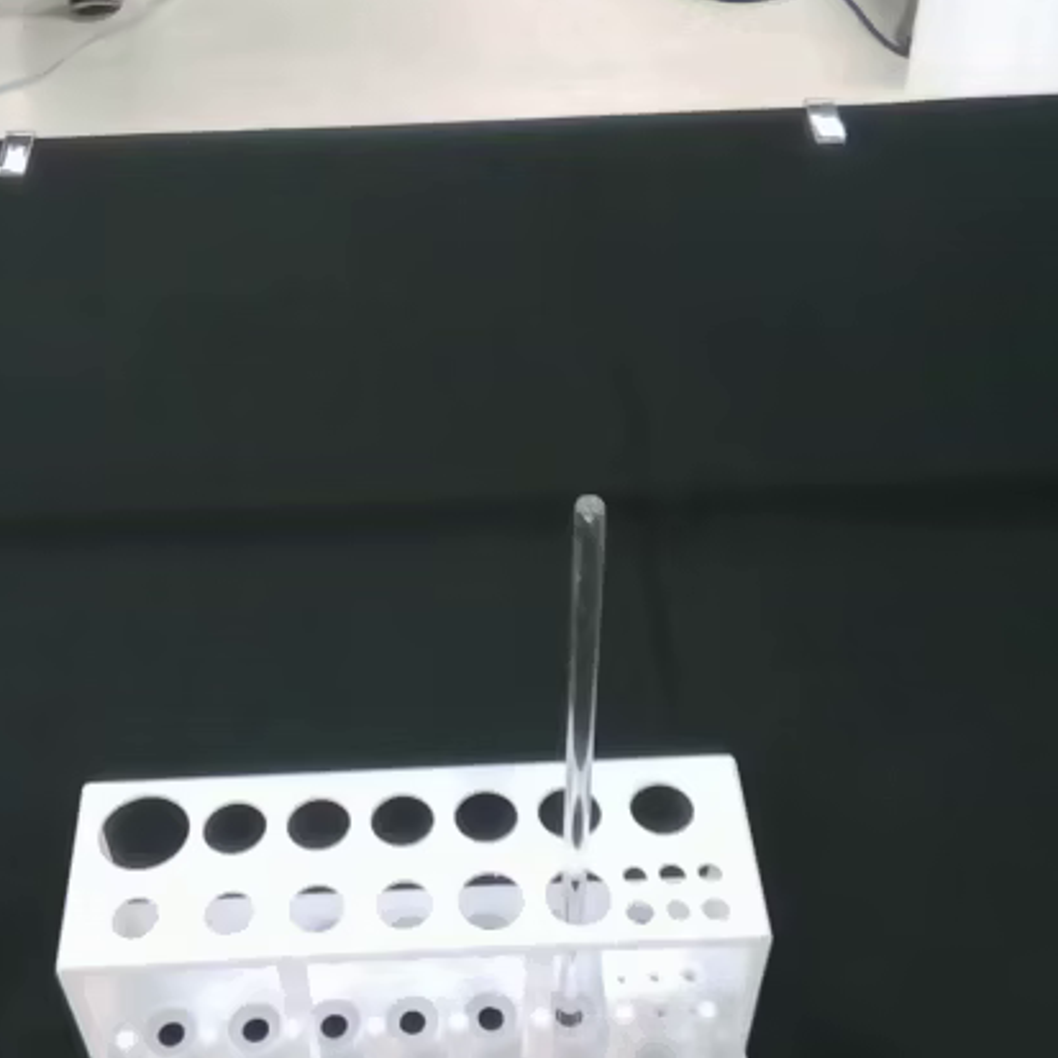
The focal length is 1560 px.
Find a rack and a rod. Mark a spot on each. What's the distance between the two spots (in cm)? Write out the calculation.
Rack: at (408, 956), depth ≈ 50.0 cm
Rod: at (585, 682), depth ≈ 44.7 cm
Offset across the image ≈ 10.5 cm
Depth offset = 50.0 - 44.7 = 5.3 cm
Distance = sqrt(offset across the image^2 + depth offset^2) = sqrt(10.5^2 + 5.3^2) = 11.8 cm
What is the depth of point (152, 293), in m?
0.874
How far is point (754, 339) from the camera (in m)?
0.837
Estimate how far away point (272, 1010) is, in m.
0.528
